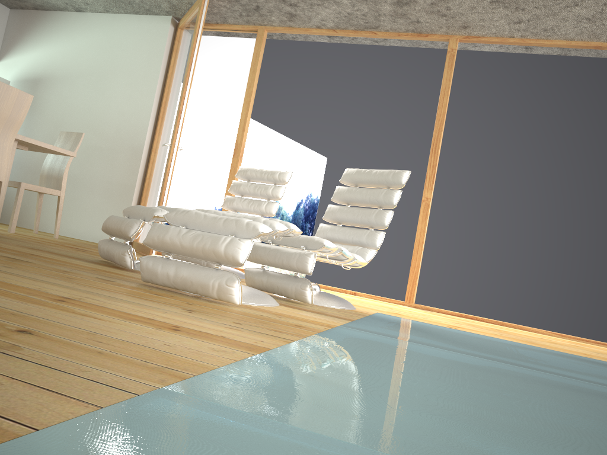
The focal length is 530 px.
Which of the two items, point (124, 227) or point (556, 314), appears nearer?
point (124, 227)

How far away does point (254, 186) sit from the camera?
4.60 meters

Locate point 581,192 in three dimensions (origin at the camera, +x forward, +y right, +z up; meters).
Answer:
(4.26, 2.26, 0.15)

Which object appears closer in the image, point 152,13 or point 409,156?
point 409,156

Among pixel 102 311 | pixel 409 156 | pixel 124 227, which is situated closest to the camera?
pixel 102 311

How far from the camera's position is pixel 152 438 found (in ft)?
2.36

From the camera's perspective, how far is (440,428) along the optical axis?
1.02m

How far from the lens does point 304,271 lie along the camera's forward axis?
2.92m

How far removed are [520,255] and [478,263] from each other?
34cm

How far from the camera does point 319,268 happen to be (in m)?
4.81

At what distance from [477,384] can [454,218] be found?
311 cm

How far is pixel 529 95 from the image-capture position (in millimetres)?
4477

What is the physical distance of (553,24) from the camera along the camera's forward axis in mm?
4211

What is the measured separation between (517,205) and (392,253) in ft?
3.68

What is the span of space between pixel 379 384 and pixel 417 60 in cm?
403

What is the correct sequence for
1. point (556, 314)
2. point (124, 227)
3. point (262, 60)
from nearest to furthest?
point (124, 227) → point (556, 314) → point (262, 60)

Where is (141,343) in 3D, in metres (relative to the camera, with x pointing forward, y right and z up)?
(1.27, -0.39, -0.32)

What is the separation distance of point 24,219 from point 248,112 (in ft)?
8.94

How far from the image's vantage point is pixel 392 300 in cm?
457

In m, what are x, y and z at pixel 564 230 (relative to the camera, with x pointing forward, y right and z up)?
(4.27, 2.12, -0.15)

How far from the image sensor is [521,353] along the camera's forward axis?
2.55 metres

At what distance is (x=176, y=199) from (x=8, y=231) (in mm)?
18608
